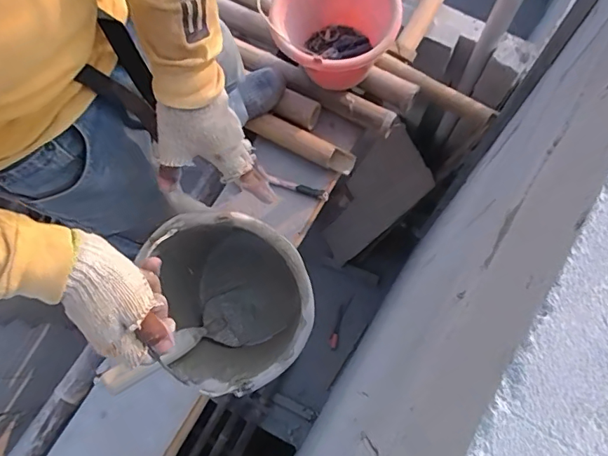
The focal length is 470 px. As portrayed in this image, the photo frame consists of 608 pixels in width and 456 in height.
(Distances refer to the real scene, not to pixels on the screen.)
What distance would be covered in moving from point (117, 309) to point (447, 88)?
1.14 metres

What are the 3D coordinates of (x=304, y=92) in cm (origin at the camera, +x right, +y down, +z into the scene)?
(0.3, -35.3, 129.1)

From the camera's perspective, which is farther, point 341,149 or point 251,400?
point 251,400

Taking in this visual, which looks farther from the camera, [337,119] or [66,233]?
[337,119]

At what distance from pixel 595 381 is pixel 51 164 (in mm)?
522

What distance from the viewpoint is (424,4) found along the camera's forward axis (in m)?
1.46

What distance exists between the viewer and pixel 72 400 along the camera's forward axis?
1.13m

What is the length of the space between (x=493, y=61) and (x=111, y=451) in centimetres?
143.3

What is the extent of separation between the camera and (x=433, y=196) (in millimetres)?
2202

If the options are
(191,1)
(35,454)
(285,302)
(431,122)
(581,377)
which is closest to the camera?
(581,377)

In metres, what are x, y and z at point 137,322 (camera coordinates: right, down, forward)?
(-0.139, 0.080, 0.392)

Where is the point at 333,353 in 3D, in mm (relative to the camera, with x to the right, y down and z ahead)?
(173, 735, 2697)

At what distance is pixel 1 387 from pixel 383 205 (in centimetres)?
178.5

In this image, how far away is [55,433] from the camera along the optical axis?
1121 millimetres

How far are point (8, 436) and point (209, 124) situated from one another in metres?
2.13

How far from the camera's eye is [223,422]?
255.8cm

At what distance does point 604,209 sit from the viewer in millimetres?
270

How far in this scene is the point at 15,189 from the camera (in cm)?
51.6

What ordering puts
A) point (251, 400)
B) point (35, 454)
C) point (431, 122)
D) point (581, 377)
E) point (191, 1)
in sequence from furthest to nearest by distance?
1. point (251, 400)
2. point (431, 122)
3. point (35, 454)
4. point (191, 1)
5. point (581, 377)

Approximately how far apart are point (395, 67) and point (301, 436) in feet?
6.57

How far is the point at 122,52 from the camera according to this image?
0.54 metres

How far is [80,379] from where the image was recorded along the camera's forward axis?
114.8 centimetres
